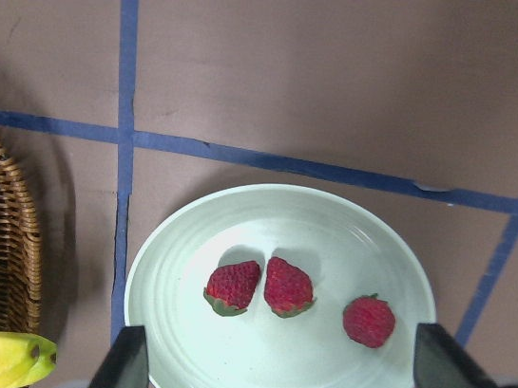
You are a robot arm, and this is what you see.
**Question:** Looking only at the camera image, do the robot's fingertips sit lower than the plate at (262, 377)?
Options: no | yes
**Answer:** no

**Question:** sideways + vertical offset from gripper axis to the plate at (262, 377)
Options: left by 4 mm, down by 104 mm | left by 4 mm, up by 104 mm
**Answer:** left by 4 mm, down by 104 mm

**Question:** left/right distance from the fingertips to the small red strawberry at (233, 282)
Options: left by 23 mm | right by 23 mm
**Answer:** left by 23 mm

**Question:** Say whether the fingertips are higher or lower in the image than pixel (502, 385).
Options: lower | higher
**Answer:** higher

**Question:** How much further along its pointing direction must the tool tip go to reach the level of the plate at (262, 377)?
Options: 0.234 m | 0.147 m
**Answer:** 0.147 m

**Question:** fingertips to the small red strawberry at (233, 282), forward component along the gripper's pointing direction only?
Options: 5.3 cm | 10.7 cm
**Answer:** 10.7 cm

